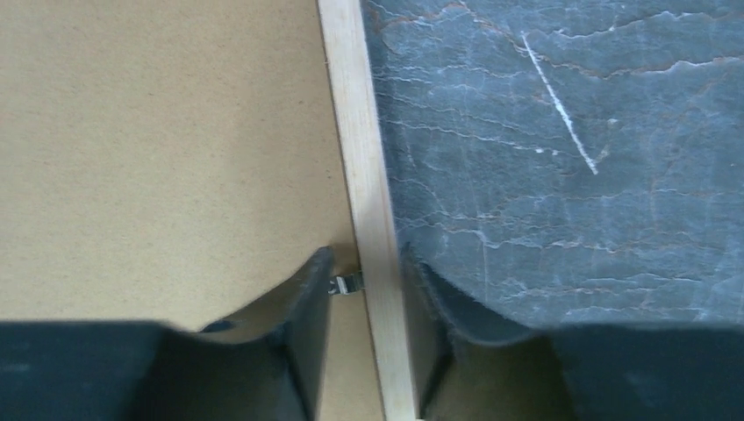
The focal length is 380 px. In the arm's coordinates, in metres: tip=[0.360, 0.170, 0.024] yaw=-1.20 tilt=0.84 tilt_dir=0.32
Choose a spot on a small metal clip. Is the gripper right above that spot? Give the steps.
Small metal clip: pixel (347, 284)
Going straight down, the gripper lands at: (366, 254)
Error right in the image ≈ -0.008 m
Error up in the image ≈ -0.013 m
Image right, in the arm's axes = (cos(yaw), sin(yaw)) = (cos(-1.20), sin(-1.20)) = (0.362, -0.932)
Image up, in the arm's axes = (-sin(yaw), cos(yaw)) = (0.932, 0.362)
Move = error right × image right + error up × image up = -0.008 × (0.362, -0.932) + (-0.013) × (0.932, 0.362) = (-0.015, 0.003) m
Goal = tip + move = (0.360, 0.170) + (-0.015, 0.003) = (0.345, 0.173) m
Length of the move = √((-0.015)² + 0.003²) = 0.015 m
Lined up (within 0.02 m)? 0.015 < 0.02, so yes
